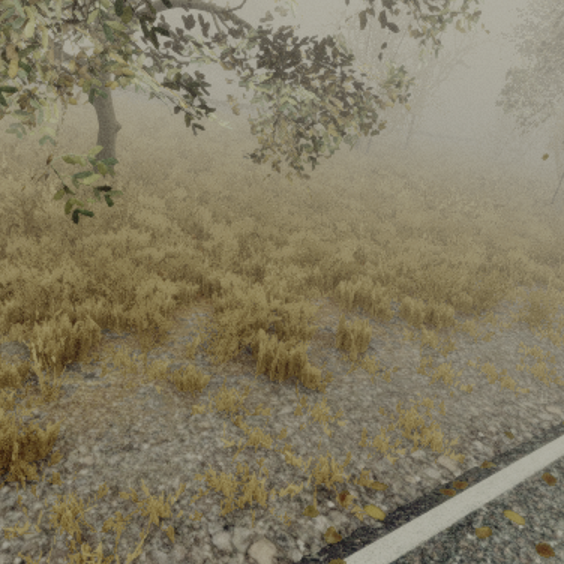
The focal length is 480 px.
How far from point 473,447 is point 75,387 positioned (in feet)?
12.3

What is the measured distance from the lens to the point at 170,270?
6.63 metres

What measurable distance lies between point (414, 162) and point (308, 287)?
57.0ft

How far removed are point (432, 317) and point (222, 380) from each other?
3.62 m

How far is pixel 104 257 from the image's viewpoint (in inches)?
233

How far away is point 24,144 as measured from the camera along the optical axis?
37.9 ft

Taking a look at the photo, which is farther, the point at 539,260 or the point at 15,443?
the point at 539,260

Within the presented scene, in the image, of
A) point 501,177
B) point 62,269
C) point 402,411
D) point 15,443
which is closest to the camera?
point 15,443

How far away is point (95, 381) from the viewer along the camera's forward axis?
176 inches

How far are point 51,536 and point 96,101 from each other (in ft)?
27.9

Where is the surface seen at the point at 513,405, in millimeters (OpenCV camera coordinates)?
(2622, 1387, 5563)

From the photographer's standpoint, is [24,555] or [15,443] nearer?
[24,555]

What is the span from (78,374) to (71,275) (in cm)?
152

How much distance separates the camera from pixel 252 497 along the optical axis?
366 cm

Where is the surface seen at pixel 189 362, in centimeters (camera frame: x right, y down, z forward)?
(-97, 83, 506)

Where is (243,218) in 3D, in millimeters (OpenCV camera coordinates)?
(-811, -1366, 10064)

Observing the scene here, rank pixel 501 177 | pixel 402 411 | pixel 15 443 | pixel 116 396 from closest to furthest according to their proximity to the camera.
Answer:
pixel 15 443
pixel 116 396
pixel 402 411
pixel 501 177

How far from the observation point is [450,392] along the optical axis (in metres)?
5.51

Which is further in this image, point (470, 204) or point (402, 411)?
point (470, 204)

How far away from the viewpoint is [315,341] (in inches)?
236

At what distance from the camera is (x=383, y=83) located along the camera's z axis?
8950mm

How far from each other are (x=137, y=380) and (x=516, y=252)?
797 centimetres

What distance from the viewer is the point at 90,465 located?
362 cm
